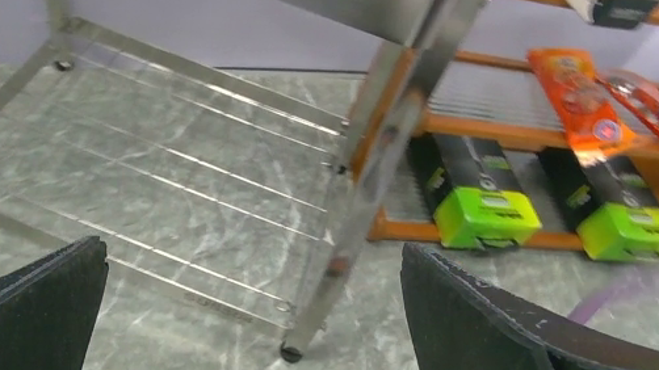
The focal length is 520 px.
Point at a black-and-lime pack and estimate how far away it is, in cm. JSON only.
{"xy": [479, 207], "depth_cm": 57.7}
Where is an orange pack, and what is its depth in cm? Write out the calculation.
Position in the image: (599, 135)
Edge pixels: (556, 112), (602, 86)
Apparent size = √((602 − 556)² + (112 − 86)²) = 53 px
Real size ≈ 5.8 cm
Depth = focal length × real size ÷ apparent size = 520 × 5.8 ÷ 53 = 56.9 cm
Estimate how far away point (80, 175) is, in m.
0.577
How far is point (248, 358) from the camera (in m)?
0.491
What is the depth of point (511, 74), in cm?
62.2
